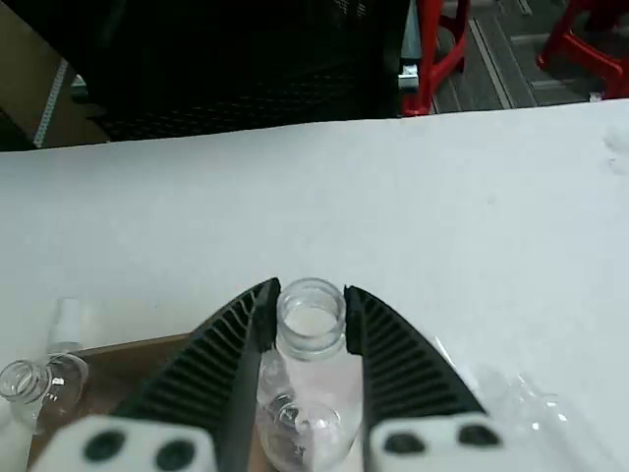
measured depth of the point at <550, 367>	31.4 cm
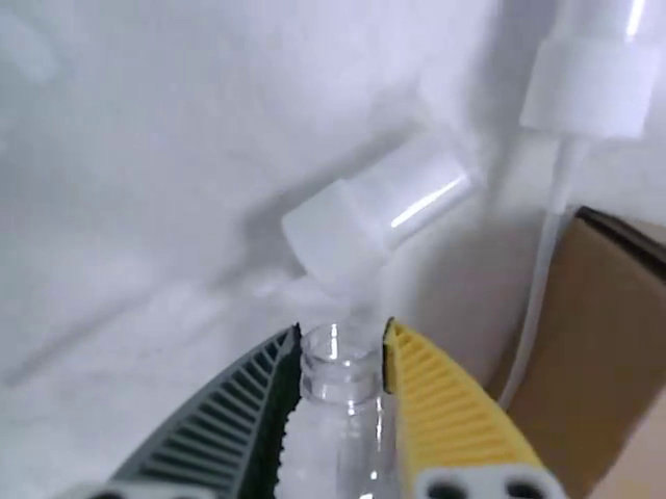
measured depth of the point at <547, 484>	7.5 cm
